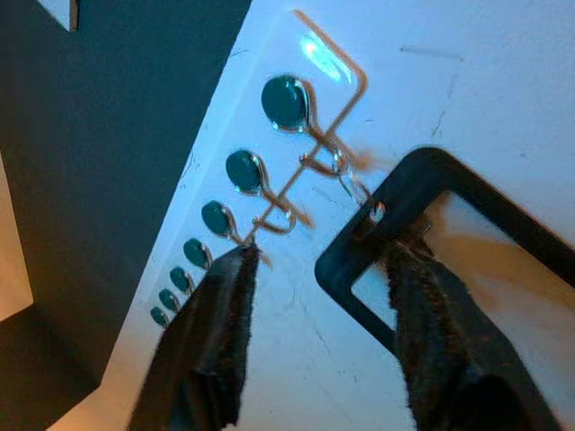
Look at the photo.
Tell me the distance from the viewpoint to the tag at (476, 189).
107 millimetres.
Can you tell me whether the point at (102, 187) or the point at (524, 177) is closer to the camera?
The point at (524, 177).
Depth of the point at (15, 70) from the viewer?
261 millimetres.
